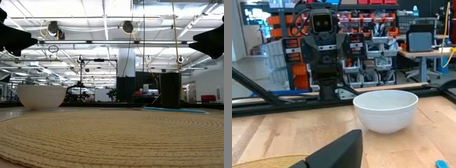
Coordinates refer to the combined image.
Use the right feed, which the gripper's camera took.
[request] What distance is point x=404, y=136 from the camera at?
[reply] Point x=404, y=136 sits 52 centimeters from the camera.
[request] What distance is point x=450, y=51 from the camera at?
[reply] Point x=450, y=51 sits 222 centimeters from the camera.
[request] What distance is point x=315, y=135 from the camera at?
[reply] Point x=315, y=135 sits 58 centimeters from the camera.
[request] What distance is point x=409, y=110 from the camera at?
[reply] Point x=409, y=110 sits 51 centimeters from the camera.
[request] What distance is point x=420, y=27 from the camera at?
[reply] Point x=420, y=27 sits 227 centimeters from the camera.
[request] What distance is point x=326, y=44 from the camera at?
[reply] Point x=326, y=44 sits 60 centimeters from the camera.
